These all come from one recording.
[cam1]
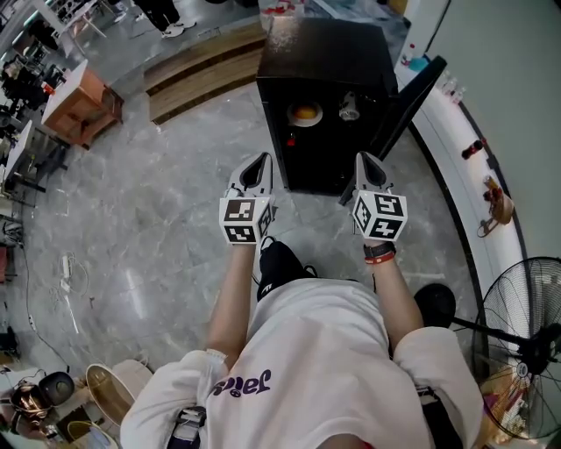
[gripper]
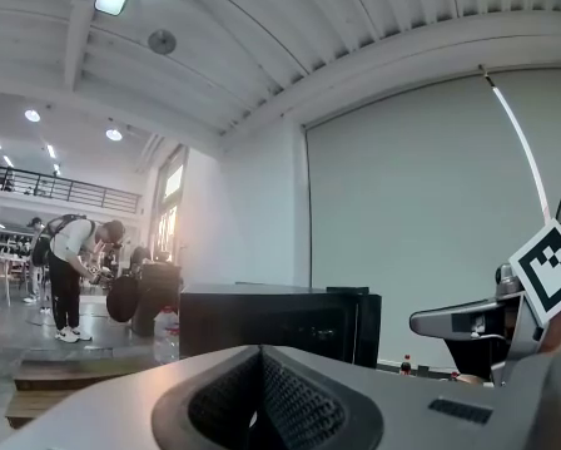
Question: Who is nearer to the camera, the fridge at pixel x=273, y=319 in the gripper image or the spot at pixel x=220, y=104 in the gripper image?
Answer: The fridge at pixel x=273, y=319 in the gripper image

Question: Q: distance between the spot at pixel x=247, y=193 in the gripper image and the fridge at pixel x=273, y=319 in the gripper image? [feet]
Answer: 6.2 ft

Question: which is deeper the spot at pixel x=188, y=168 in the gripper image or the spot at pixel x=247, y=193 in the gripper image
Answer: The spot at pixel x=188, y=168 in the gripper image

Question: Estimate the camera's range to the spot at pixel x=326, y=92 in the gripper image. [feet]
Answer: 5.8 ft

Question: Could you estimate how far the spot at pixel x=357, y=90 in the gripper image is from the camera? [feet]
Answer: 5.5 ft

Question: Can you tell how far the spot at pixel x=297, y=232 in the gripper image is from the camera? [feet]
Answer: 5.4 ft

